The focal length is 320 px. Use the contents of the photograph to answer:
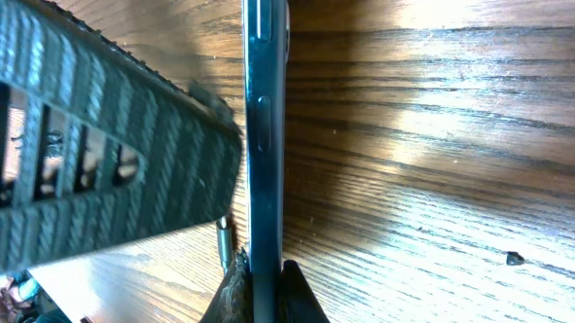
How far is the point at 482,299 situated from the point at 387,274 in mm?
31

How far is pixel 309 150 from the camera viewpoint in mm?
127

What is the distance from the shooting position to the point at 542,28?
7.7 centimetres

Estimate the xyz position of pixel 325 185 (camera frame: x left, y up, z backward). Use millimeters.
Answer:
(-15, -10, -128)

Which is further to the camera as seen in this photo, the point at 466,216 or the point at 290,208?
the point at 290,208

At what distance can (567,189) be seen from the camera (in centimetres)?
8.3

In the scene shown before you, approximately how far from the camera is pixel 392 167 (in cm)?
10.9

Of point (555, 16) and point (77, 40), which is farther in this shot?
point (555, 16)

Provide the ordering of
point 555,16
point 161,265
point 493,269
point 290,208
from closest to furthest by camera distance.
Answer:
point 555,16, point 493,269, point 290,208, point 161,265

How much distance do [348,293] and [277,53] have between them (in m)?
0.109

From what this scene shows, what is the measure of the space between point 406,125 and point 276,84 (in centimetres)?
5.2

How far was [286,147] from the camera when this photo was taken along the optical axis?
134 mm

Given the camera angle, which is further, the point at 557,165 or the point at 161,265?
the point at 161,265

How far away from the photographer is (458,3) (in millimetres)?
85

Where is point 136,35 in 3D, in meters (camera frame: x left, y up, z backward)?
(0.086, 0.072, -0.175)

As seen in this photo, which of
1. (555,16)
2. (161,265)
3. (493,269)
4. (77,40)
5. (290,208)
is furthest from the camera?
(161,265)

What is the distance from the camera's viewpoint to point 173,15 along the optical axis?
152 mm

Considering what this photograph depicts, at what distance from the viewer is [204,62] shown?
0.487 feet

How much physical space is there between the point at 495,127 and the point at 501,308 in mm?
58

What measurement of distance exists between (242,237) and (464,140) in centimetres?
11.7

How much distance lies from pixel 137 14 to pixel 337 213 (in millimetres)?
150

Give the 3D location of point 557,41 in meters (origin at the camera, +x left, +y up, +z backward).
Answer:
(-0.064, 0.028, -0.077)

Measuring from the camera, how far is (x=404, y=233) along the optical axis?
0.372 feet
